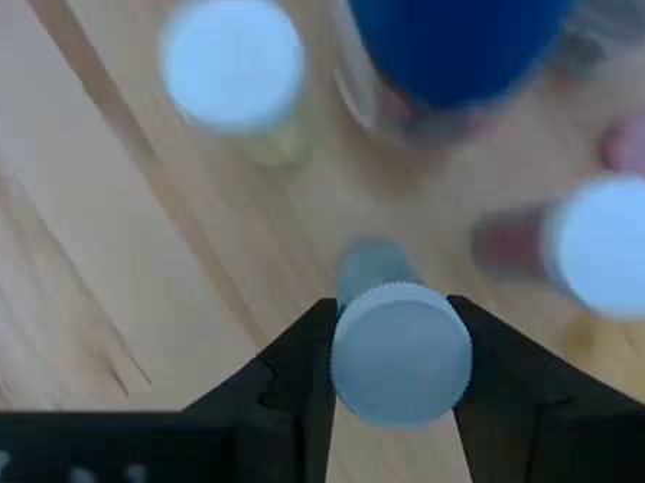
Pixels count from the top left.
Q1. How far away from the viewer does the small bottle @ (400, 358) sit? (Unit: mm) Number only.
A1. 85

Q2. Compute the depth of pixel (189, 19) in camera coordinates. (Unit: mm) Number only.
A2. 87

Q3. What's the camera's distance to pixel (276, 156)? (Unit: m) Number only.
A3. 0.142

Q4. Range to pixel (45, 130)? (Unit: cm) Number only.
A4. 19.8

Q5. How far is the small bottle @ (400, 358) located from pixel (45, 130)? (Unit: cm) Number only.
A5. 18.5

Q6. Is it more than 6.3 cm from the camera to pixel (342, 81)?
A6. Yes.

